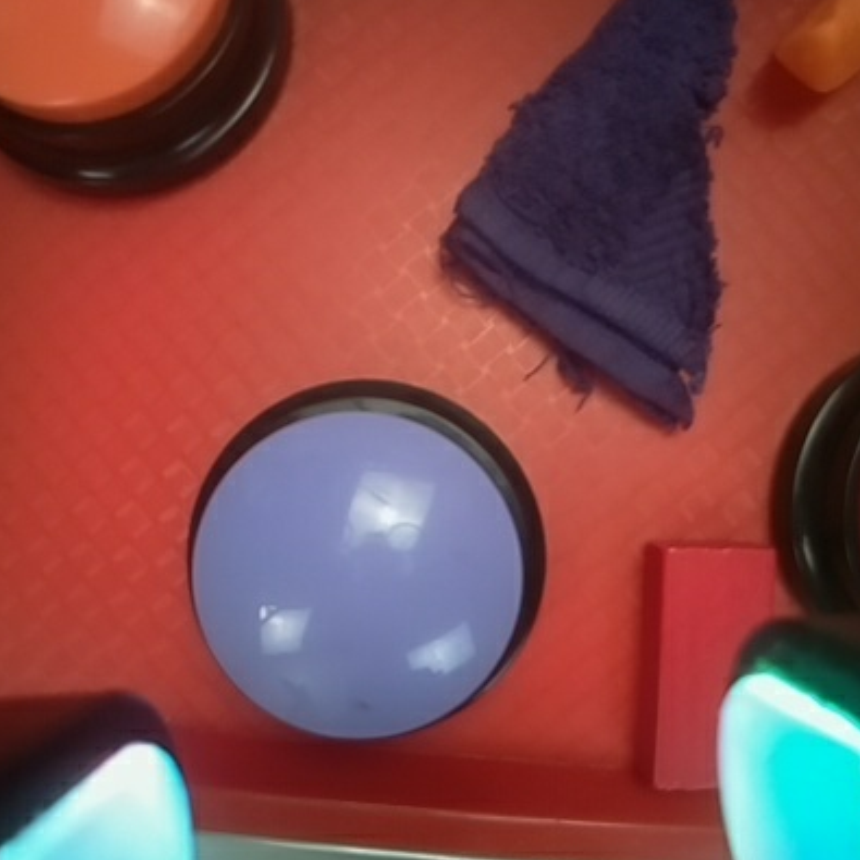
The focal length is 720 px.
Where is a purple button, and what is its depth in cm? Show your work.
Location: (366, 562)
Edge pixels: (365, 382), (365, 739)
Apparent span = 739 − 382 = 357 px
Real span ≈ 7.8 cm
Depth = focal length × real span ÷ apparent span = 720 × 7.8 ÷ 357 = 15.7 cm
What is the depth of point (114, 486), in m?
0.18
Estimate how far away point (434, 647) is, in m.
0.15
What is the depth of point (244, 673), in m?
0.15
